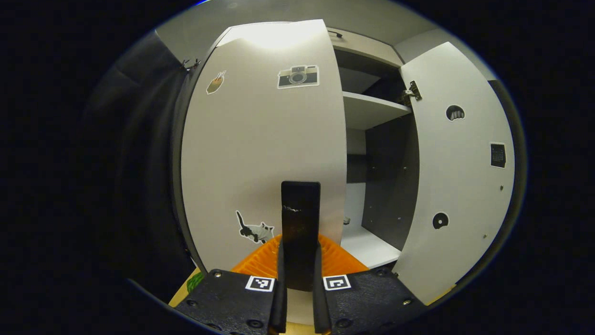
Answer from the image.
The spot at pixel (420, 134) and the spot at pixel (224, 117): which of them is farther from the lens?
the spot at pixel (420, 134)

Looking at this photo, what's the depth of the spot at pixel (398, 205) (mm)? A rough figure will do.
354 millimetres

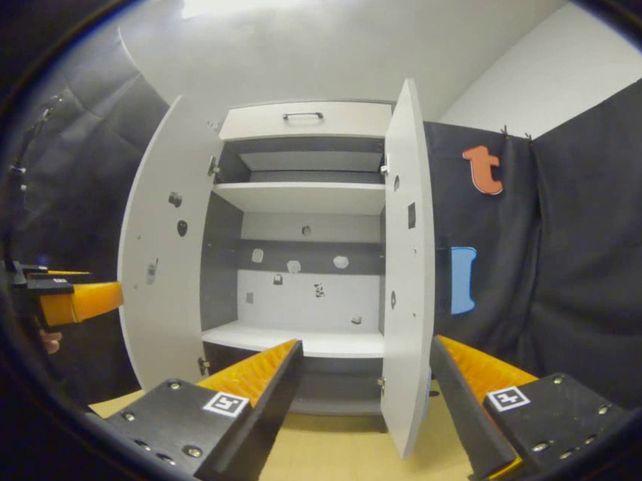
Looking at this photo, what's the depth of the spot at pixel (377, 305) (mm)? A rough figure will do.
751 millimetres

